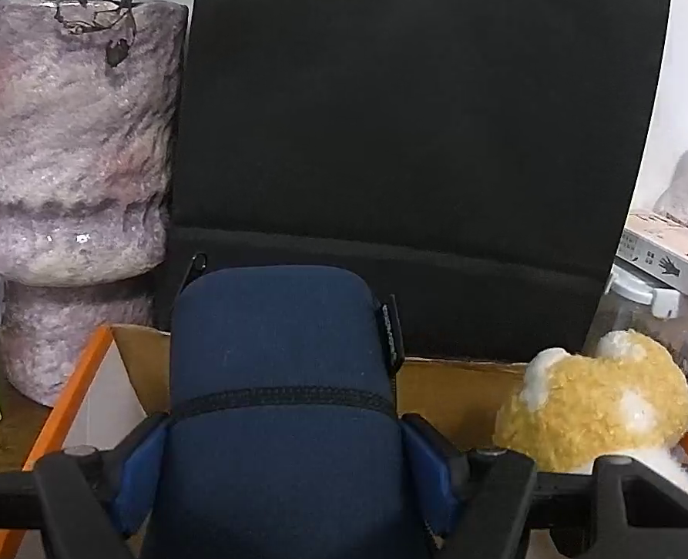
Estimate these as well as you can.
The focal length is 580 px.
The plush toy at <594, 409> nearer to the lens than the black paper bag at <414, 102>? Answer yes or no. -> yes
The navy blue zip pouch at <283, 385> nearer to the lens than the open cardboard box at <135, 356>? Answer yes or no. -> yes
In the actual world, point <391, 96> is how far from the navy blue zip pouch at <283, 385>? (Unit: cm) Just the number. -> 18.2
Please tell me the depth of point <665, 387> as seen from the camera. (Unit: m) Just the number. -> 0.200
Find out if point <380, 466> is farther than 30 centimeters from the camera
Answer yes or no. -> no
